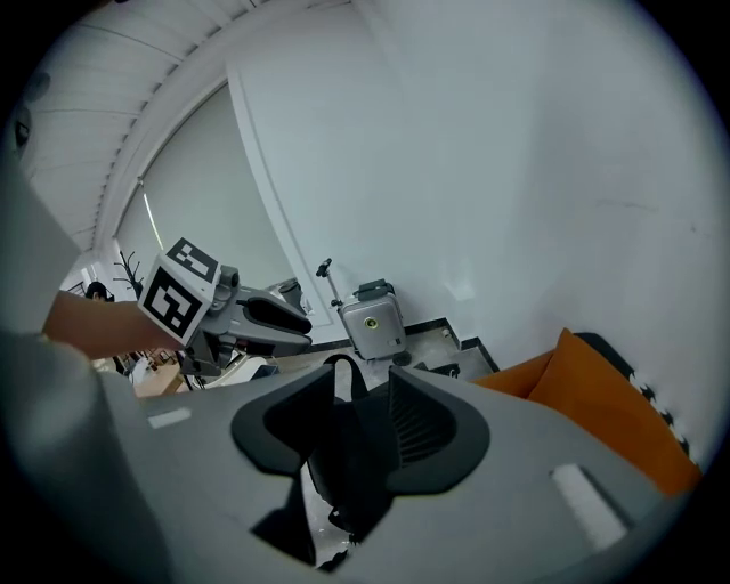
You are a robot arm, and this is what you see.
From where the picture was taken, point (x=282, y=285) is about 142.7 centimetres away.
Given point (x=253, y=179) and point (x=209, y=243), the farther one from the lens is point (x=209, y=243).
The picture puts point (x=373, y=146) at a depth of 84.1 centimetres.
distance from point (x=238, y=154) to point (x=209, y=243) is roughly 90.6 centimetres
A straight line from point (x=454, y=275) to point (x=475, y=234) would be 38.4 centimetres long.
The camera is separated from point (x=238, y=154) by 99.5 centimetres.
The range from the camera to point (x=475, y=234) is 73.0 centimetres.
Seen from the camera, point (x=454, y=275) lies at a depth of 106.7 centimetres.
